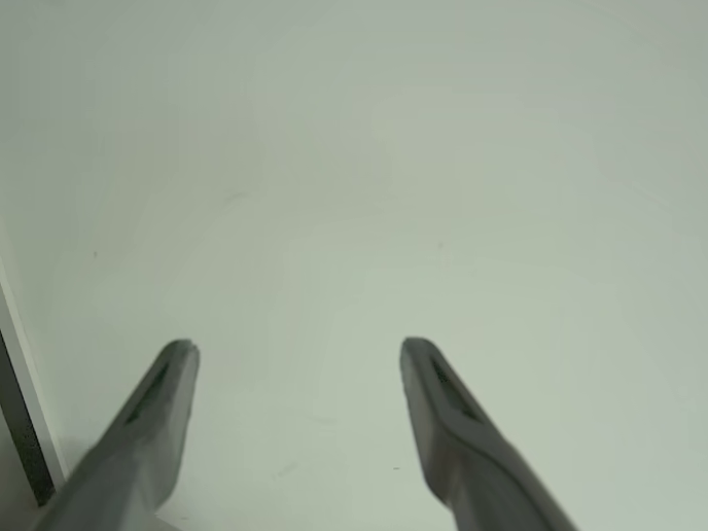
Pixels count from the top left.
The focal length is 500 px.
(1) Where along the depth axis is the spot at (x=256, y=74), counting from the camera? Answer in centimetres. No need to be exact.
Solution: 52 centimetres
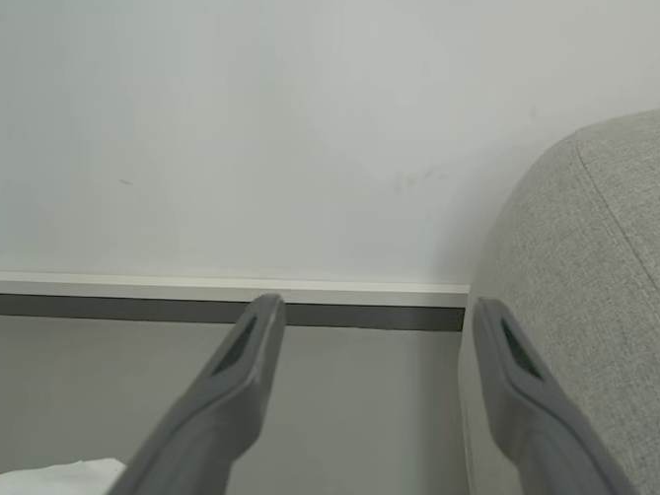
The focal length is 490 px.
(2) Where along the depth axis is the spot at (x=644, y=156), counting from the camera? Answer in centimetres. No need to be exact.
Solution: 23 centimetres
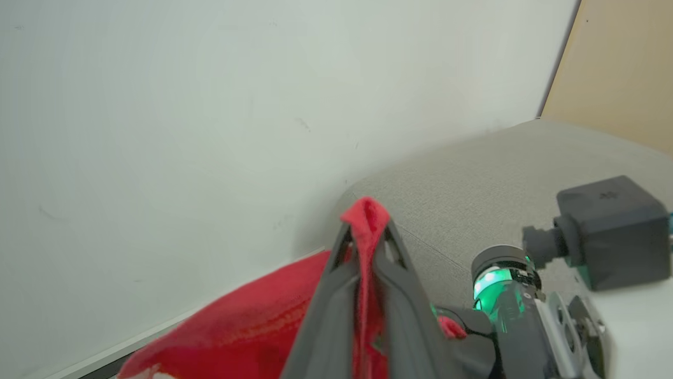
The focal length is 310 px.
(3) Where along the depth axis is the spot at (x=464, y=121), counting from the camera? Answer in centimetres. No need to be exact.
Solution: 111 centimetres
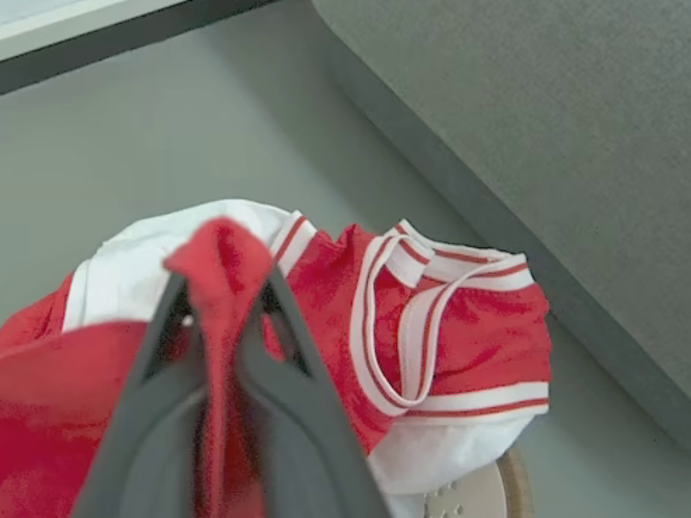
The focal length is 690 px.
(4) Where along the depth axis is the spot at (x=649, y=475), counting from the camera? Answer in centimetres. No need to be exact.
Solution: 57 centimetres
